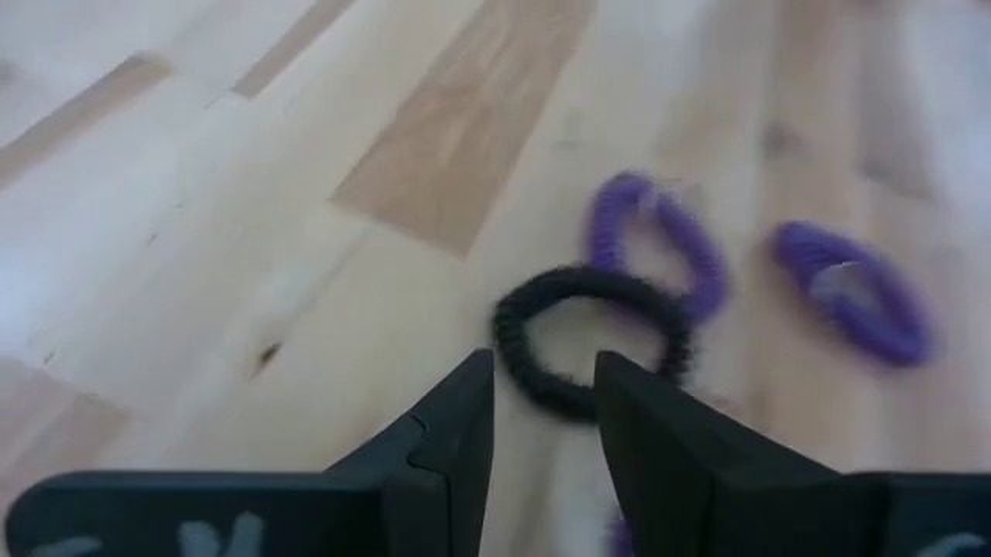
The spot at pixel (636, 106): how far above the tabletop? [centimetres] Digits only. 0.0
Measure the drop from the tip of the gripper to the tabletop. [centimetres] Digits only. 2.8
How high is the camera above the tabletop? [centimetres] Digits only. 12.7
